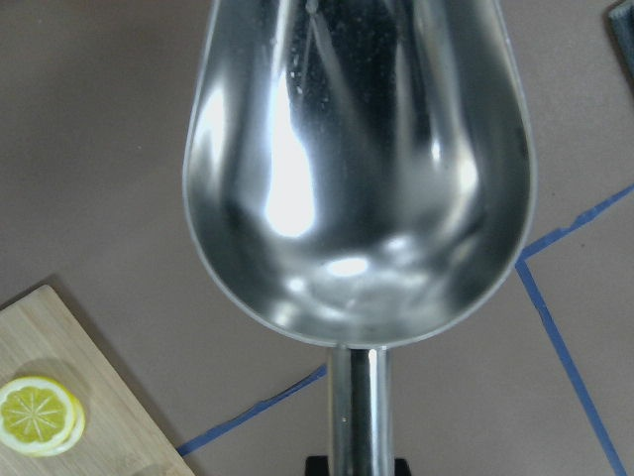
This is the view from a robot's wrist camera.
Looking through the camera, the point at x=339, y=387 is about 4.7 inches away.
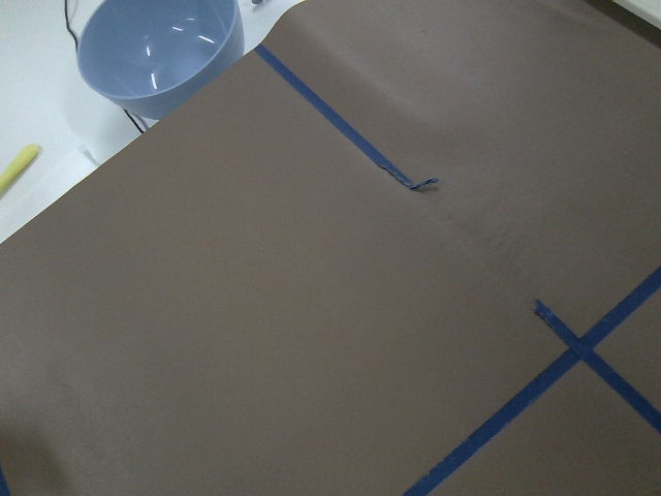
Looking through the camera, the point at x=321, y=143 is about 16.9 inches away.
